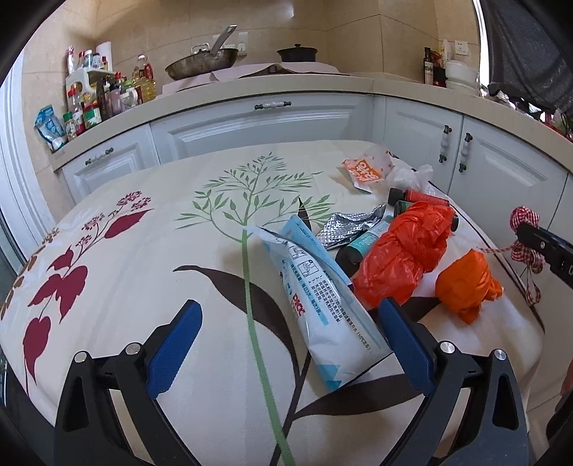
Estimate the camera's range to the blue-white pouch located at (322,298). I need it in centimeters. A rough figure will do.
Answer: 12 centimeters
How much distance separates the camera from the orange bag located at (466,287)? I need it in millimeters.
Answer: 97 millimeters
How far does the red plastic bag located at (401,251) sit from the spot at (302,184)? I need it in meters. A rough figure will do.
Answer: 0.18 meters
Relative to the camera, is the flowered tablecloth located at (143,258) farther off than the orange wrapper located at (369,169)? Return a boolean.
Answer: false
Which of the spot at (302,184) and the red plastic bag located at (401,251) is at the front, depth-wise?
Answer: the red plastic bag located at (401,251)
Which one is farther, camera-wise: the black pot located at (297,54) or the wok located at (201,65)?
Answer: the black pot
